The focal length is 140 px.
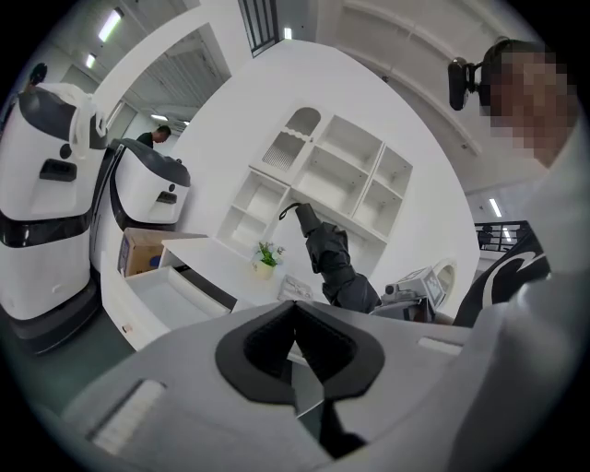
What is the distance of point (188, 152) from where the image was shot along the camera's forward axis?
42.63 inches

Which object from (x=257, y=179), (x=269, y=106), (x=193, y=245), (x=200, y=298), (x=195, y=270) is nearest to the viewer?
(x=195, y=270)

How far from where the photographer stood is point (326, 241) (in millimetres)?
187

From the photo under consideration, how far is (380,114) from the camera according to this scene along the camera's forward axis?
3.478 feet

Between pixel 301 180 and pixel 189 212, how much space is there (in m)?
1.043

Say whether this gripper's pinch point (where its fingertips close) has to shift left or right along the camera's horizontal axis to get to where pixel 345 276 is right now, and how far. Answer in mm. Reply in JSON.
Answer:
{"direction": "right", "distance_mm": 61}

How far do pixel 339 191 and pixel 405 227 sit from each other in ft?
2.298

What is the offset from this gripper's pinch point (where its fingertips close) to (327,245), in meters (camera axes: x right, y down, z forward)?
(0.035, -0.038, 0.075)

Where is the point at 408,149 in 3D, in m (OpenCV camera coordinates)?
(1.158, -0.866, 1.060)

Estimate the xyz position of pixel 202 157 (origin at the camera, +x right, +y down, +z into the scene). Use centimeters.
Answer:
(-88.4, -73.1, 107.4)

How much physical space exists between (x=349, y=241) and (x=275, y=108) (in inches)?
55.51

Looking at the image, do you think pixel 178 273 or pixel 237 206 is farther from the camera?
pixel 237 206

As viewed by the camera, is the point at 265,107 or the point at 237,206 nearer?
the point at 237,206

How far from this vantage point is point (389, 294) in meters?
0.217

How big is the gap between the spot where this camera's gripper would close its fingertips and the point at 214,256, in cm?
64.6

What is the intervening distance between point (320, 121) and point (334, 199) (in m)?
0.579

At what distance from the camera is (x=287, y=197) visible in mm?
878

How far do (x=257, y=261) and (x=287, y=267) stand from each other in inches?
15.96

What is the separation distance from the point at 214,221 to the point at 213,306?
2.587 ft

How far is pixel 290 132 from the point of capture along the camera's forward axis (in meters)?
0.788

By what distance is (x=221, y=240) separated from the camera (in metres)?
0.862

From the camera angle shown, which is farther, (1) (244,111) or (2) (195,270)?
(1) (244,111)

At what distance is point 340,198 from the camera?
1.044 metres

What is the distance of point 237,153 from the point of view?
3.477ft

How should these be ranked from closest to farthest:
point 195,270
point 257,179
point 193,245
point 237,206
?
point 195,270, point 193,245, point 237,206, point 257,179

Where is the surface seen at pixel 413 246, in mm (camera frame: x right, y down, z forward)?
(1100, 117, 1071)

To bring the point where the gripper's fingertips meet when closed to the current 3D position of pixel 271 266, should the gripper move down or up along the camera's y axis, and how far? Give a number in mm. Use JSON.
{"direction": "down", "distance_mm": 113}
